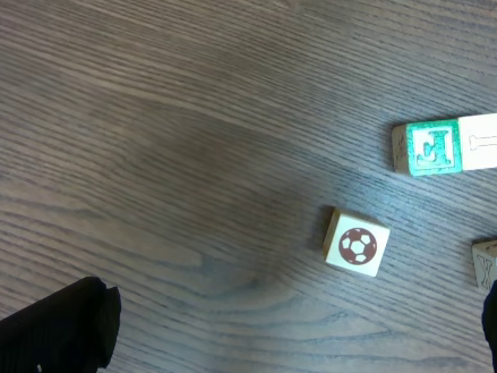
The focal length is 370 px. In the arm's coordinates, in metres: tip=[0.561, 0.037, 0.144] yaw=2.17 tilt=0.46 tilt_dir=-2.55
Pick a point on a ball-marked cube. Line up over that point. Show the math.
Ball-marked cube: at (356, 242)
Spot straight below the gripper: (285, 221)
Gap right in the image ≈ 0.041 m
Gap up in the image ≈ -0.007 m
Image right, in the arm's axes = (cos(yaw), sin(yaw)) = (cos(2.17), sin(2.17)) = (-0.564, 0.826)
Image up, in the arm's axes = (-sin(yaw), cos(yaw)) = (-0.826, -0.564)
Move = gap right × image right + gap up × image up = 0.041 × (-0.564, 0.826) + (-0.007) × (-0.826, -0.564) = (-0.017, 0.038) m
Goal = tip + move = (0.561, 0.037) + (-0.017, 0.038) = (0.544, 0.075) m
Distance to move = √((-0.017)² + 0.038²) = 0.042 m
Lined up before moving (within 0.02 m)? 0.042 ≥ 0.02, so no
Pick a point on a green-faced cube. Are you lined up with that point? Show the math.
Green-faced cube: at (426, 141)
Spot straight below the gripper: (285, 221)
Gap right in the image ≈ 0.080 m
Gap up in the image ≈ 0.050 m
Image right, in the arm's axes = (cos(yaw), sin(yaw)) = (cos(2.17), sin(2.17)) = (-0.564, 0.826)
Image up, in the arm's axes = (-sin(yaw), cos(yaw)) = (-0.826, -0.564)
Move = gap right × image right + gap up × image up = 0.080 × (-0.564, 0.826) + 0.050 × (-0.826, -0.564) = (-0.086, 0.038) m
Goal = tip + move = (0.561, 0.037) + (-0.086, 0.038) = (0.475, 0.075) m
Distance to move = √((-0.086)² + 0.038²) = 0.094 m
Lined up (within 0.02 m)? 0.094 ≥ 0.02, so no
